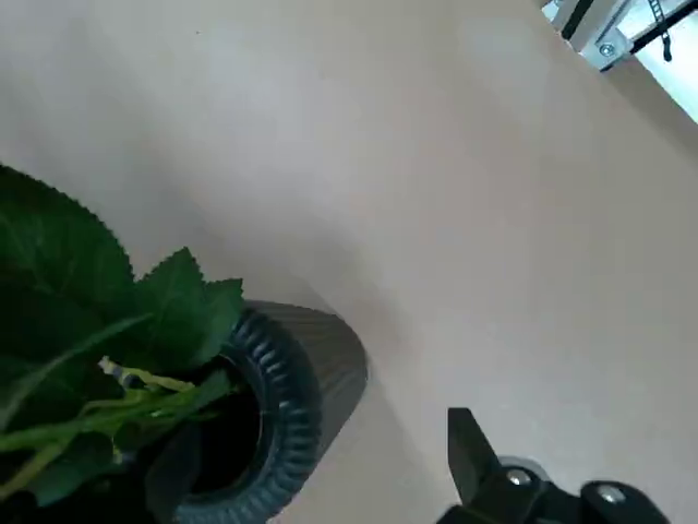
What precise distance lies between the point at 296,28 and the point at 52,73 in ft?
0.830

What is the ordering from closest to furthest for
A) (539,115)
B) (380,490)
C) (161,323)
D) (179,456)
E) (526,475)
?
1. (526,475)
2. (179,456)
3. (161,323)
4. (380,490)
5. (539,115)

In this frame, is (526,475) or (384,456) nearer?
(526,475)

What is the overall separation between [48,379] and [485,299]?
295mm

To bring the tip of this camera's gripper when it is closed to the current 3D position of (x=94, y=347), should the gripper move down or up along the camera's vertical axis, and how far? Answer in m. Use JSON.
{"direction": "up", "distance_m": 0.027}

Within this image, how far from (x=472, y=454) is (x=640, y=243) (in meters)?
0.307

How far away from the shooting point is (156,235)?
1.261 ft

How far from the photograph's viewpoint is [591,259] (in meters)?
0.337

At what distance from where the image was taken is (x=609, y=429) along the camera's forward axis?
1.044 feet

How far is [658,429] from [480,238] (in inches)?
7.63

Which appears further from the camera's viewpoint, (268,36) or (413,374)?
(268,36)

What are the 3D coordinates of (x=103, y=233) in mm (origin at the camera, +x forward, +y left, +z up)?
(134, 79, 10)

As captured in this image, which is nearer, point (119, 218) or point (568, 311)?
point (568, 311)

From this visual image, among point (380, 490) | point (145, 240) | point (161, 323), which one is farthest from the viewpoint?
point (145, 240)

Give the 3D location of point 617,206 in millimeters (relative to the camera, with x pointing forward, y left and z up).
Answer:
(340, -217, 46)

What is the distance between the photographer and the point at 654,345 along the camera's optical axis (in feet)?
1.058

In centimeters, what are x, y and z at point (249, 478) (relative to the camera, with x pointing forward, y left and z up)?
(17.1, 4.1, -8.7)

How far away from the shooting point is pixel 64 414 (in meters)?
0.128

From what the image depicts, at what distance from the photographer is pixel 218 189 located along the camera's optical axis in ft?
1.259

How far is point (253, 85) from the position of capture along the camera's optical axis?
39.5 centimetres

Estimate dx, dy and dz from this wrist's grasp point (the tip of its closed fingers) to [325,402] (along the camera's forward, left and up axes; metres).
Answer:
(0.040, 0.003, -0.009)

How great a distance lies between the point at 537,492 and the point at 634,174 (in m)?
0.338

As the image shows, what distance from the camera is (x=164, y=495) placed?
11.2 cm

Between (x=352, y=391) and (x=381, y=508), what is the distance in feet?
0.370

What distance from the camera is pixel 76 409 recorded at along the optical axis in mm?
130

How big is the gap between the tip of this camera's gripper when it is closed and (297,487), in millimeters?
42

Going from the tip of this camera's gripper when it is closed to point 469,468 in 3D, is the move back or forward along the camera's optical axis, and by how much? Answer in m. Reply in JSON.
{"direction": "back", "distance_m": 0.044}
